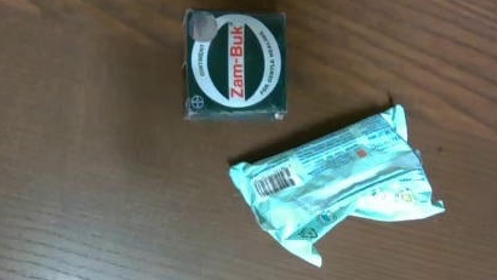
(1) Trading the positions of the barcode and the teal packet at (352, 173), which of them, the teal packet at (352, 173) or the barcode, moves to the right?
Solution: the barcode
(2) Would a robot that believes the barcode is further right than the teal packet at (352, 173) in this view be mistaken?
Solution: yes
